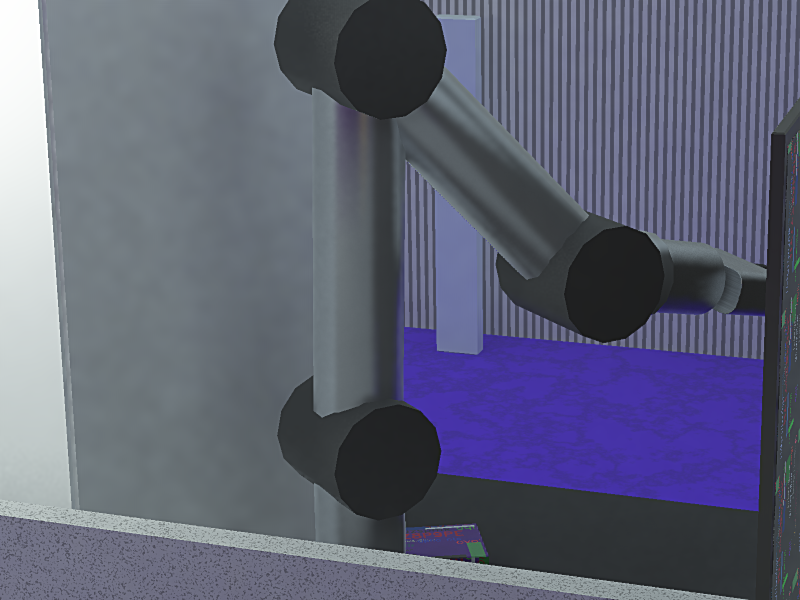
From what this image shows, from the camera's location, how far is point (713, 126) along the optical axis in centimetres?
492.1

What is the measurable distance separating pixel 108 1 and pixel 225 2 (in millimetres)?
160

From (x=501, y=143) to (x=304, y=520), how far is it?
0.425 meters

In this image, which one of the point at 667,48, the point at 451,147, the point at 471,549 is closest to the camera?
the point at 451,147

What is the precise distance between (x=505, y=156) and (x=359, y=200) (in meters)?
0.115

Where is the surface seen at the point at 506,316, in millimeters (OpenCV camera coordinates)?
(269, 42, 5240)

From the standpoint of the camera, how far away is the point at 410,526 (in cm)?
191.0

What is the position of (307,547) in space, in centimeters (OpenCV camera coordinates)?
(-4.8, 13.0, 108.7)

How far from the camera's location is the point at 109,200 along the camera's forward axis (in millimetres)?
1457

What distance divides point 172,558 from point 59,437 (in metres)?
0.366

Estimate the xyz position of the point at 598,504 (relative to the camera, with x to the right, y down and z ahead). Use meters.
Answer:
(0.187, 0.192, 1.953)

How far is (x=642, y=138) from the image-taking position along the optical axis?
16.370ft

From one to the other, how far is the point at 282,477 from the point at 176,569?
634 millimetres

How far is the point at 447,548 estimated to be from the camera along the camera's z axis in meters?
1.790

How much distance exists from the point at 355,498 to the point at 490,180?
10.13 inches

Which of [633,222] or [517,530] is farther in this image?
[633,222]

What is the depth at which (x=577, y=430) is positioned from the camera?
4583 mm

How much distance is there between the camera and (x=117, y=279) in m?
1.477

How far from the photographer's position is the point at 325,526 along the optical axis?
1.595 metres

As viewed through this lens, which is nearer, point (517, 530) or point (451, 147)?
point (451, 147)

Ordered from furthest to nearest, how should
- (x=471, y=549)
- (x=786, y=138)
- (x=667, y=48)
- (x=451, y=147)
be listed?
(x=667, y=48)
(x=471, y=549)
(x=451, y=147)
(x=786, y=138)

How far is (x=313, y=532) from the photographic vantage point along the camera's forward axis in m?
1.804
